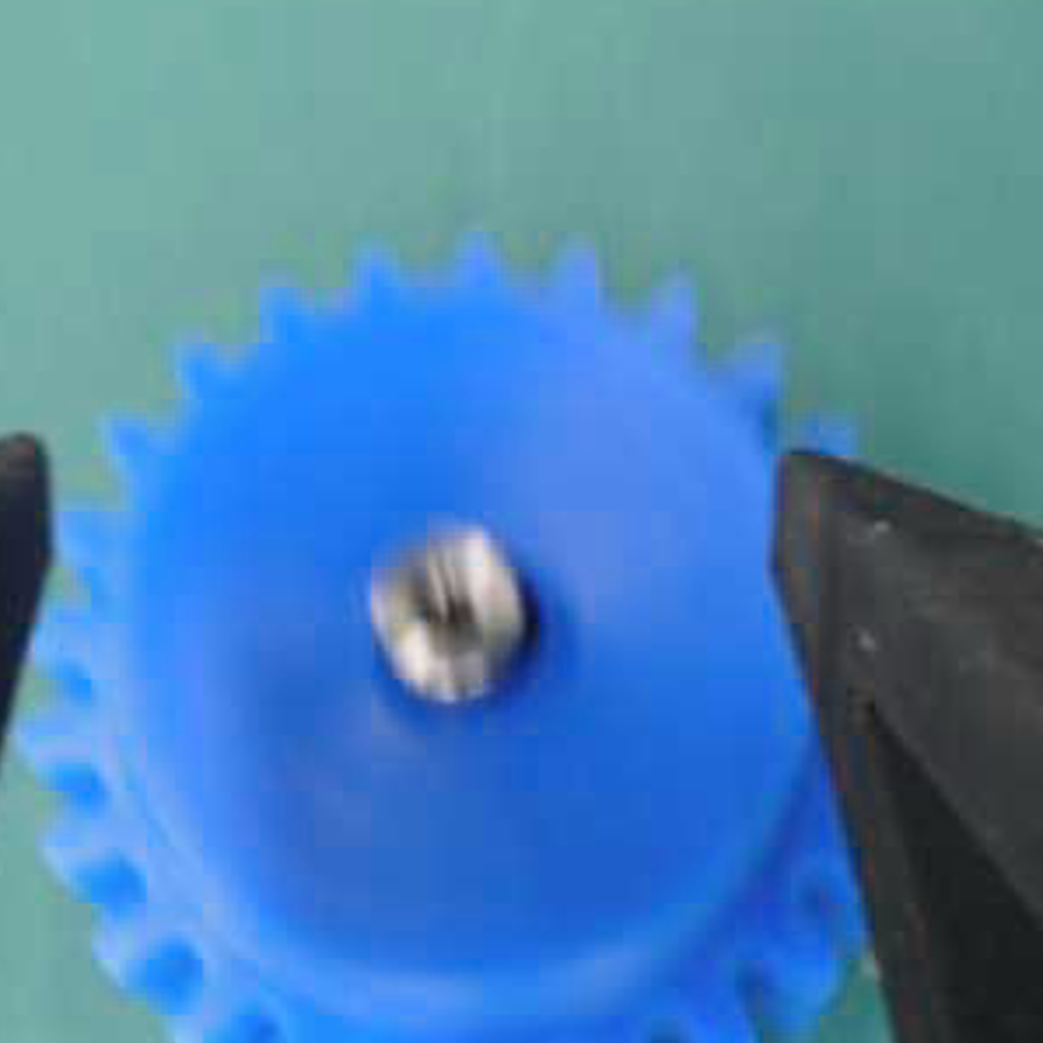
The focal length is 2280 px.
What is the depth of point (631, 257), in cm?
24.3
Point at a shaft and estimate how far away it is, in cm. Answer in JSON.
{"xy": [453, 614], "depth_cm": 18.4}
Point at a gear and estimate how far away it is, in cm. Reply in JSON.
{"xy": [463, 890], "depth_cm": 17.9}
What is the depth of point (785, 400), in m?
0.236
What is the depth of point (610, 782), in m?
0.181
